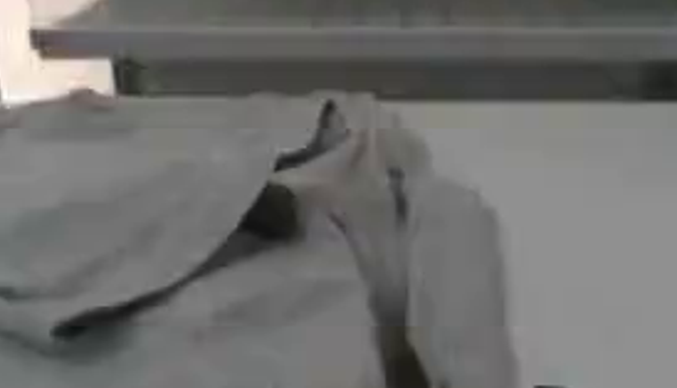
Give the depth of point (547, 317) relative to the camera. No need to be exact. Around 289 mm.
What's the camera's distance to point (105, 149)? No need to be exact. Around 477 mm.
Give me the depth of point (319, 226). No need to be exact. Around 349 mm.
